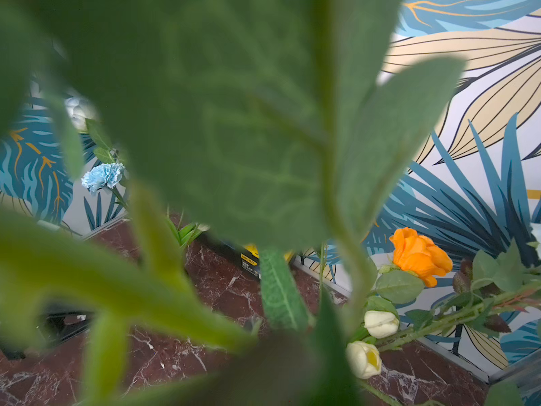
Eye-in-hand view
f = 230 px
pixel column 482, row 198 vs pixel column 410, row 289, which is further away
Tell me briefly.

Pixel column 482, row 198 is more distant.

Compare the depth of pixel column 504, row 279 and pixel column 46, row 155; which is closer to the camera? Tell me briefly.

Pretty sure it's pixel column 504, row 279.

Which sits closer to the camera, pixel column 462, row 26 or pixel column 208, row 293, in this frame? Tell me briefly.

Pixel column 462, row 26 is closest.

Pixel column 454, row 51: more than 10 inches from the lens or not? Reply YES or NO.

YES

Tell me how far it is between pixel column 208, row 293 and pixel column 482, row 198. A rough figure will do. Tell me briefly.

Best guess: 26 inches.

